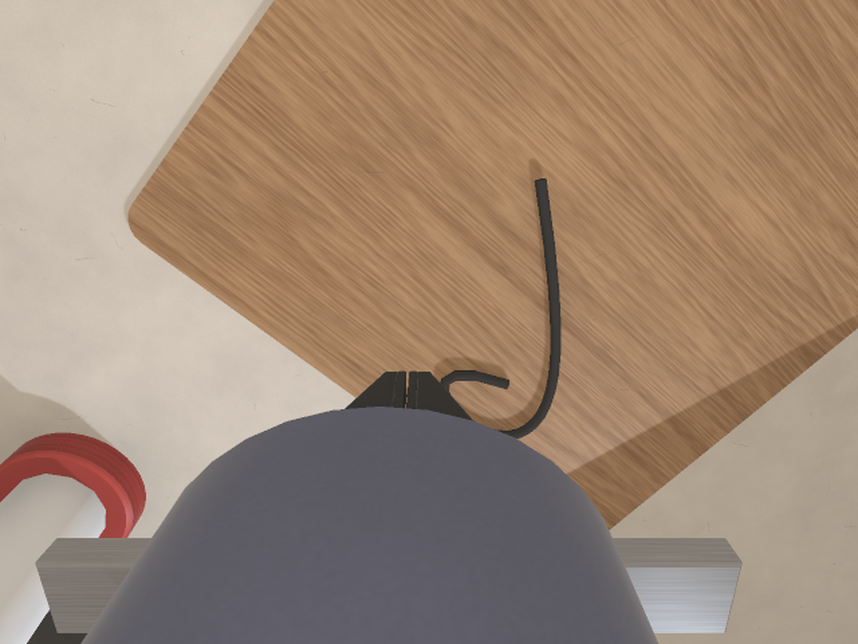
Which way is the spot at (x=784, y=322) from the gripper, left or right?
Right

Which ways, and how much each, should the gripper shift so its fingertips land on the spot at (x=71, y=196)? Give it in inches.
Left by 7.5 inches; up by 1.1 inches; forward by 6.7 inches

how far forward along the approach axis is the spot at (x=750, y=353) relative to the finger tips
Give it in inches.
Approximately 7.6 inches

does the gripper need to shift right to line up with the spot at (x=750, y=353)
(yes/no)
Yes

